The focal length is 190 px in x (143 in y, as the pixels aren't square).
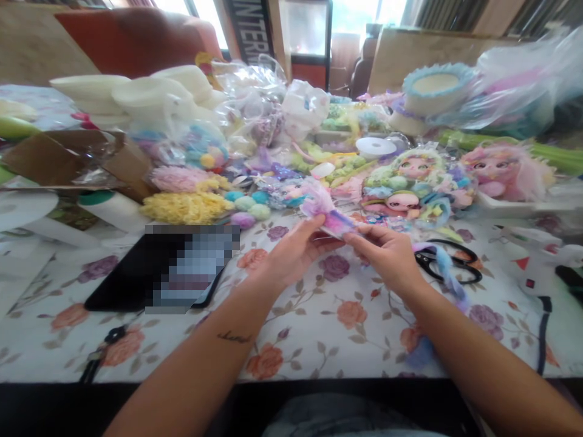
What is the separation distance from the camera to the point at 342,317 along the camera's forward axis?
239mm

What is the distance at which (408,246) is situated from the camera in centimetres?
20.6

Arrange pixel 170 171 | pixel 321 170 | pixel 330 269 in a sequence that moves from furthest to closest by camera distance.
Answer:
1. pixel 321 170
2. pixel 170 171
3. pixel 330 269

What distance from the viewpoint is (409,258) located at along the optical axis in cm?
19.9

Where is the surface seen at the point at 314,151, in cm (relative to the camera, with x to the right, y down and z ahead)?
(5.5, -20.2, 43.6)

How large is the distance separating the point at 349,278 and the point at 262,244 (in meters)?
0.158

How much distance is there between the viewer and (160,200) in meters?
0.339

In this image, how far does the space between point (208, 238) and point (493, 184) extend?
1.793 ft

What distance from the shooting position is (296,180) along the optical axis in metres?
0.399

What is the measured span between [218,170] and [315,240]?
11.35 inches

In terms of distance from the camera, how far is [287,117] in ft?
1.431

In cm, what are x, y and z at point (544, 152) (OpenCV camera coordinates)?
(50.0, -17.8, 28.4)

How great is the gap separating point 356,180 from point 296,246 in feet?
0.777

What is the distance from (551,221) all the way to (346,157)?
1.468 ft

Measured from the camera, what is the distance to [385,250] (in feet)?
0.662

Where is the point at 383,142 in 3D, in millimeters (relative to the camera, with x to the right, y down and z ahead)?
(206, -226, 397)

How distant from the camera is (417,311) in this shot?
19.2 centimetres

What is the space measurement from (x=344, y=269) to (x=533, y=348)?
271 millimetres

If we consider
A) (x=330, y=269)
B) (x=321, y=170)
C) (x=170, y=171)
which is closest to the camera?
(x=330, y=269)

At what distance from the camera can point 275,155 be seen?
46.2cm

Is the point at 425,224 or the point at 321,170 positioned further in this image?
the point at 321,170

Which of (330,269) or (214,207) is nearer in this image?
(330,269)
